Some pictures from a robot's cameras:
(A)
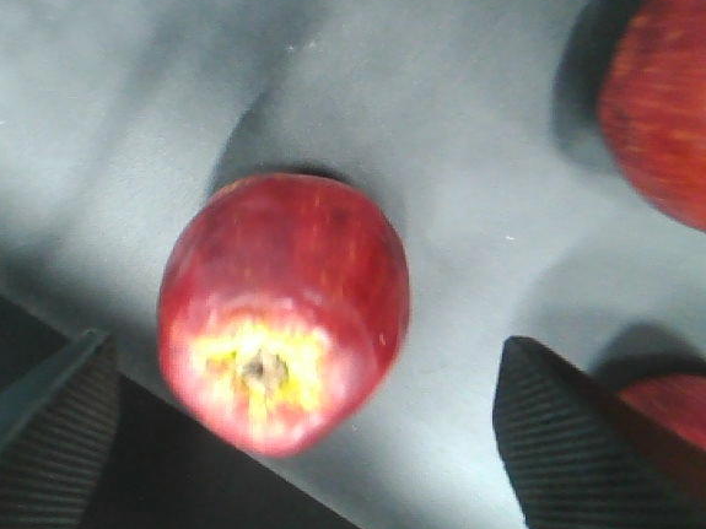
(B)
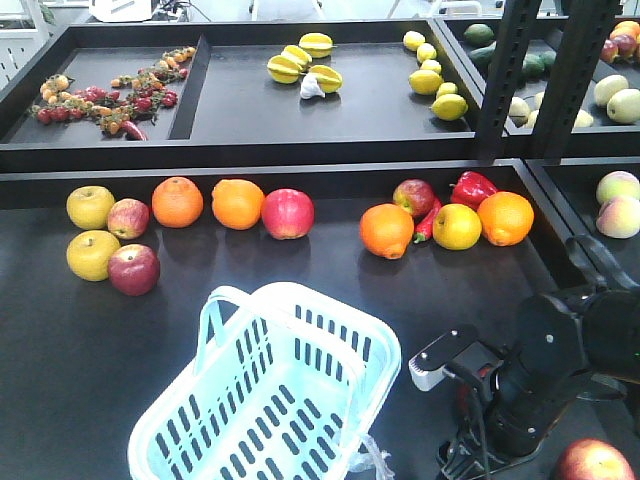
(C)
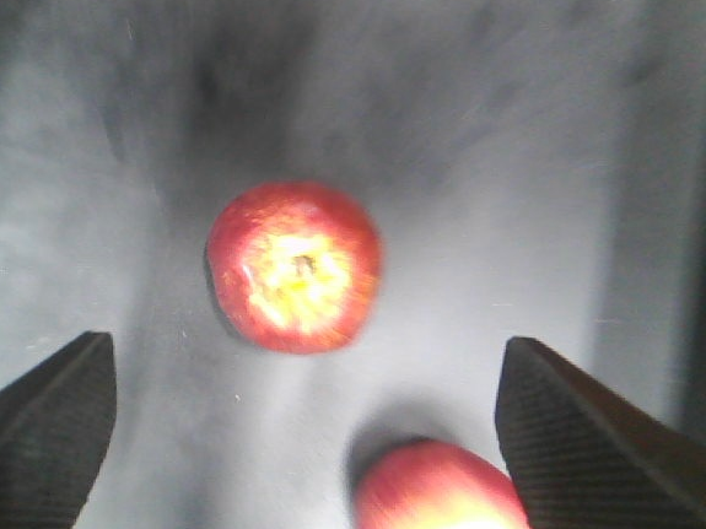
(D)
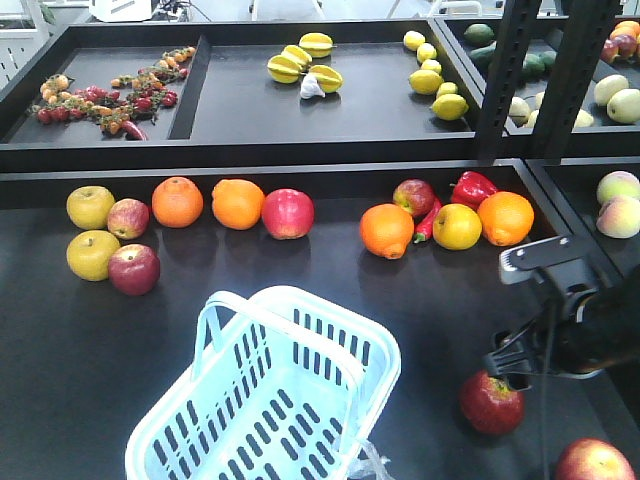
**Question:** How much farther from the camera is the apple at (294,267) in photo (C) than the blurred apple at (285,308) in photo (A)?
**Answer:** 7.0 centimeters

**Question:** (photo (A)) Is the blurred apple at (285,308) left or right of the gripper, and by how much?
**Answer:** left by 0.8 centimeters

